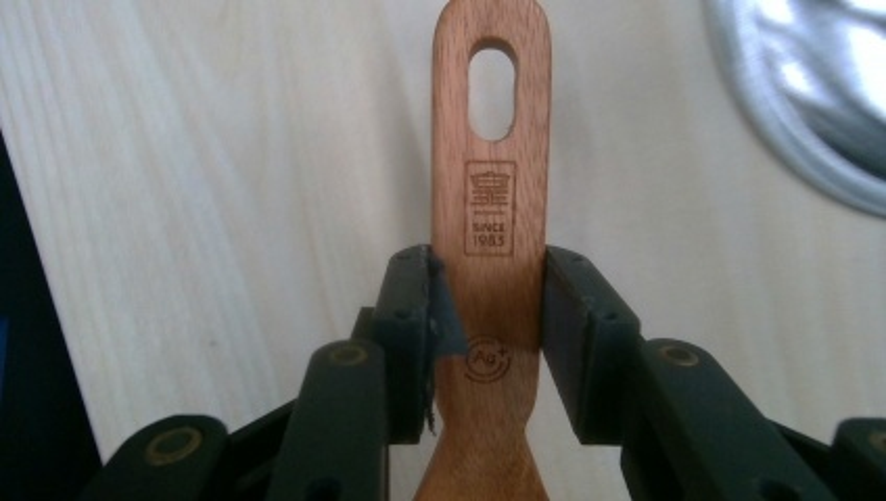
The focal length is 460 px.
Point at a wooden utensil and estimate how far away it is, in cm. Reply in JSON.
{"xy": [490, 172], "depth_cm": 8.3}
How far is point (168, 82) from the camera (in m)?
0.13
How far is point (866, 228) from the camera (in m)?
0.14
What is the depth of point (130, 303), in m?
0.13
